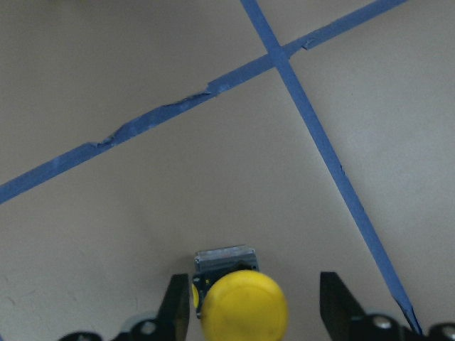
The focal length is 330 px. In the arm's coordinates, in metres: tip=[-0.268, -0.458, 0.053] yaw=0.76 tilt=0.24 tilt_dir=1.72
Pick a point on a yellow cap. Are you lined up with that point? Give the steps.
Yellow cap: pixel (245, 305)
Spot straight below the gripper: (253, 289)
Offset right in the image ≈ -0.008 m
Offset up in the image ≈ -0.001 m
Image right, in the arm's axes = (cos(yaw), sin(yaw)) = (cos(0.76), sin(0.76)) = (0.725, 0.689)
Image up, in the arm's axes = (-sin(yaw), cos(yaw)) = (-0.689, 0.725)
Move = offset right × image right + offset up × image up = -0.008 × (0.725, 0.689) + (-0.001) × (-0.689, 0.725) = (-0.005, -0.006) m
Target = tip + move = (-0.268, -0.458) + (-0.005, -0.006) = (-0.273, -0.464) m
Length of the move = √((-0.005)² + (-0.006)²) = 0.008 m
Lined up (within 0.02 m)? 0.008 < 0.02, so yes
